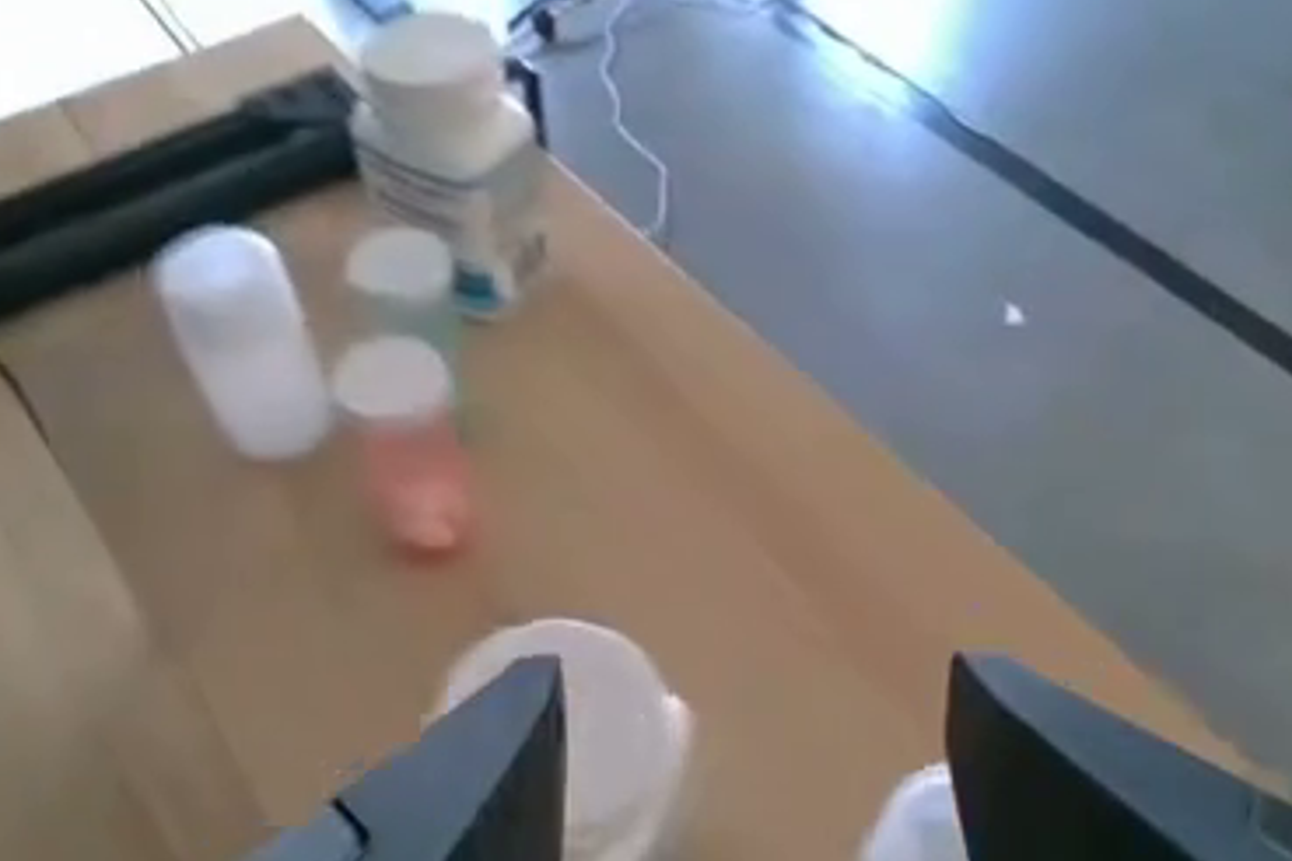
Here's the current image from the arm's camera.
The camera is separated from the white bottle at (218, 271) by 29.2 cm.
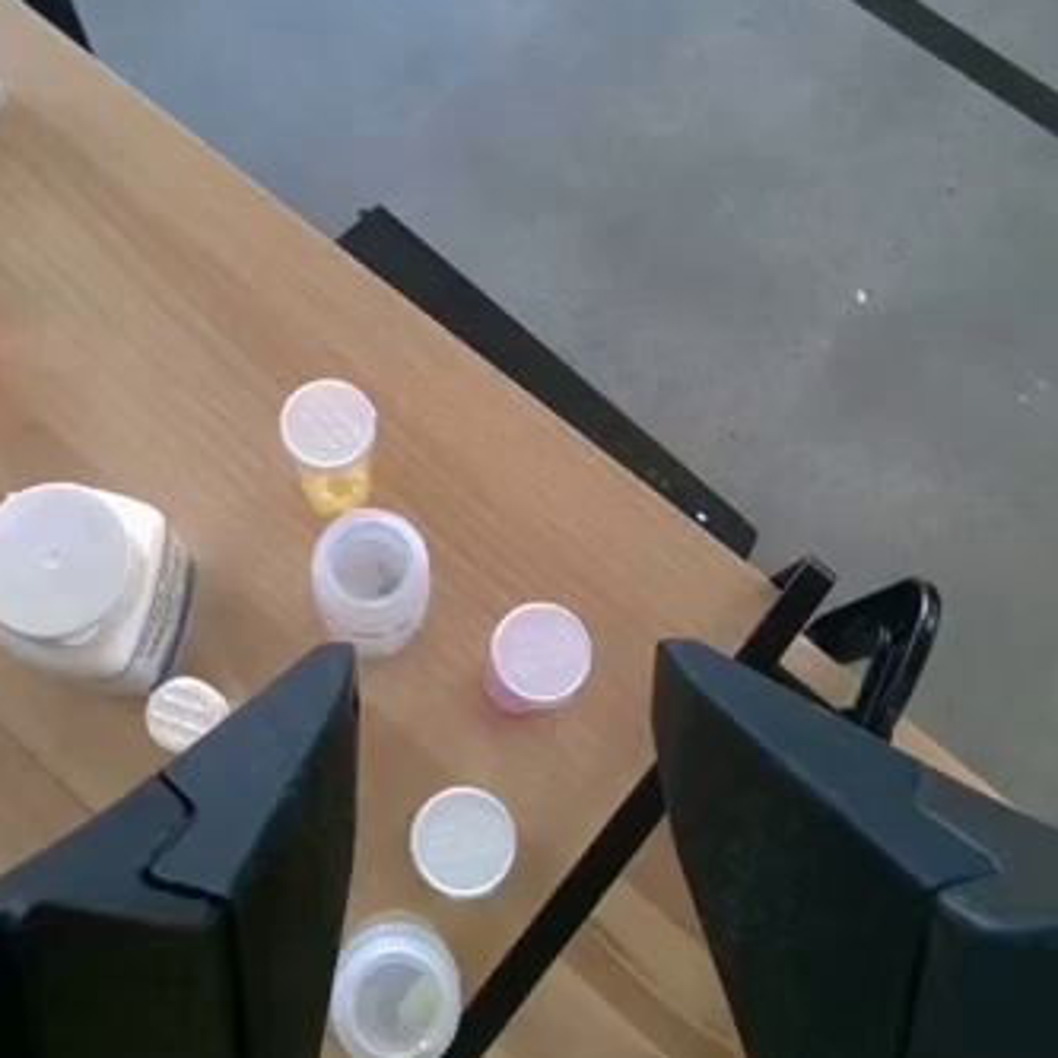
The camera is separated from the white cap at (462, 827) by 30.0 cm.
